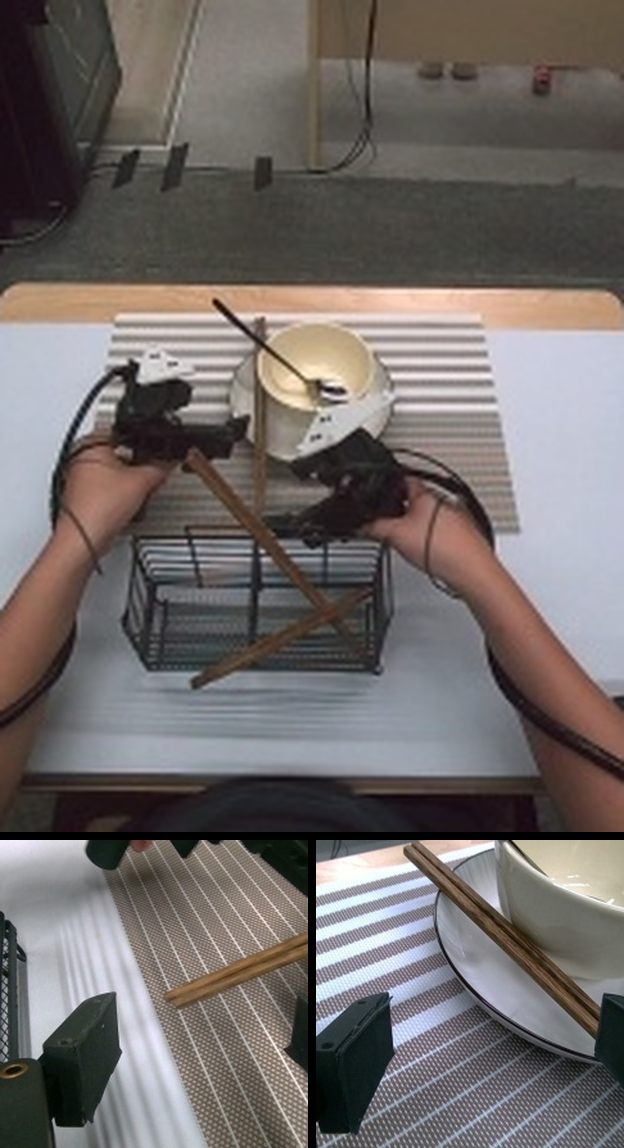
> State how much farther from the camera the table at (58, 903) is than the striped placemat at (220, 1057).
A: 0.08 meters
B: 0.04 meters
A
> Can you estimate how far the striped placemat at (220, 1057) is from the table at (58, 903)?
A: 0.08 meters
B: 0.37 meters
C: 0.17 meters
D: 0.04 meters
C
> Could you estimate how far pixel (46, 948) is from the camera?
A: 0.95 meters
B: 0.20 meters
C: 0.57 meters
D: 0.34 meters
B
